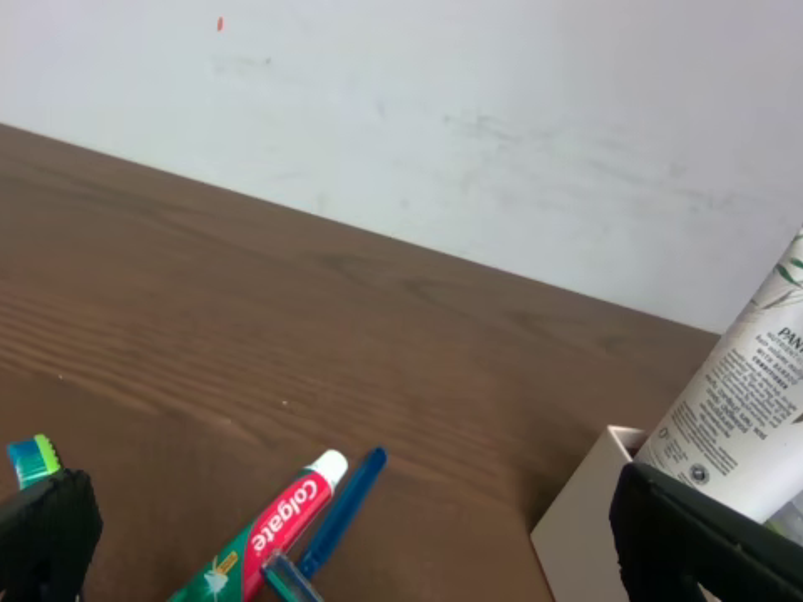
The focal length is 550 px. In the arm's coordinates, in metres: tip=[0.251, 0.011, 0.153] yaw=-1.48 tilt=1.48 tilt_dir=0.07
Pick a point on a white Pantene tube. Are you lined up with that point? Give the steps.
White Pantene tube: pixel (770, 415)
Where the gripper would land if lowered straight down: below the image
Error right in the image: about 0.173 m
Error up in the image: about 0.088 m
Image right, in the arm's axes = (cos(yaw), sin(yaw)) = (cos(-1.48), sin(-1.48)) = (0.091, -0.996)
Image up, in the arm's axes = (-sin(yaw), cos(yaw)) = (0.996, 0.091)
Move = error right * image right + error up * image up = 0.173 * (0.091, -0.996) + 0.088 * (0.996, 0.091) = (0.103, -0.164) m
Target = tip + move = (0.251, 0.011) + (0.103, -0.164) = (0.354, -0.153) m
Distance to move = sqrt(0.103^2 + (-0.164)^2) = 0.194 m
Lined up (within 0.02 m)? 0.194 >= 0.02, so no
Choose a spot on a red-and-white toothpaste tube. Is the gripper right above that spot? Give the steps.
Red-and-white toothpaste tube: pixel (280, 529)
Where the gripper would land if lowered straight down: below the image
Error right in the image: about 0.013 m
Error up in the image: about 0.100 m
Image right, in the arm's axes = (cos(yaw), sin(yaw)) = (cos(-1.48), sin(-1.48)) = (0.091, -0.996)
Image up, in the arm's axes = (-sin(yaw), cos(yaw)) = (0.996, 0.091)
Move = error right * image right + error up * image up = 0.013 * (0.091, -0.996) + 0.100 * (0.996, 0.091) = (0.101, -0.004) m
Target = tip + move = (0.251, 0.011) + (0.101, -0.004) = (0.352, 0.007) m
Distance to move = sqrt(0.101^2 + (-0.004)^2) = 0.101 m
Lined up (within 0.02 m)? 0.101 >= 0.02, so no
